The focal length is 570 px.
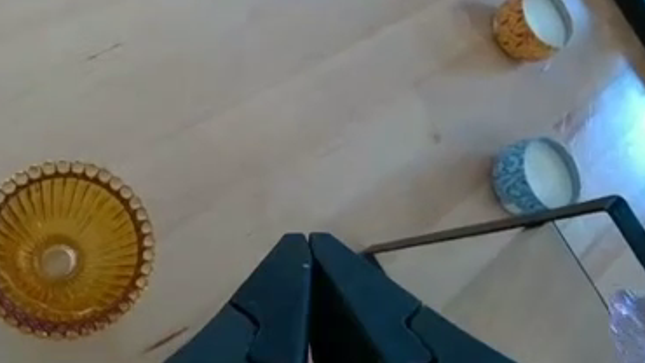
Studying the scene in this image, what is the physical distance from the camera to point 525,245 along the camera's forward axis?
0.821ft

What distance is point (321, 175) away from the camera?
0.382m

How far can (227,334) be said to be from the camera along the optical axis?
0.065m

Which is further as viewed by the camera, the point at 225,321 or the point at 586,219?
the point at 586,219

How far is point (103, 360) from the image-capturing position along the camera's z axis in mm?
287

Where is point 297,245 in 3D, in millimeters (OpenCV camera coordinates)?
(-5, 11, 99)

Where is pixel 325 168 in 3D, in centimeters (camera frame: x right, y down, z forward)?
(0.0, -0.9, 38.5)

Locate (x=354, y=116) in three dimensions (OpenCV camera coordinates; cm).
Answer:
(2.2, -4.7, 40.8)

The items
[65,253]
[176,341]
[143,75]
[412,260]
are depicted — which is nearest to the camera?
[65,253]

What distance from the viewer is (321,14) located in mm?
416

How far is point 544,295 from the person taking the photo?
0.245m

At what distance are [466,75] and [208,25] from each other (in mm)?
221

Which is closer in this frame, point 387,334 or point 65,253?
point 387,334

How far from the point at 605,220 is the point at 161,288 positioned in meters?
0.220

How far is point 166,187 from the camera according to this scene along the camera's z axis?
326 mm

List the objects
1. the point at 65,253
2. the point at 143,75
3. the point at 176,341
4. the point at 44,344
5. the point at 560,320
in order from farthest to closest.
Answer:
the point at 143,75, the point at 176,341, the point at 44,344, the point at 560,320, the point at 65,253

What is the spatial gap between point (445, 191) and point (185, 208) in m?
0.200

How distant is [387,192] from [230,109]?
12.6 centimetres

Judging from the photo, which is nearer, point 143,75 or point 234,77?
point 143,75

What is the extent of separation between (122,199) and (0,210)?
47mm

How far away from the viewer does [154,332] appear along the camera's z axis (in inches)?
11.96

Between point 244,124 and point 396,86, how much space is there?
0.132m

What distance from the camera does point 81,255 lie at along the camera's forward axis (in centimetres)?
22.5
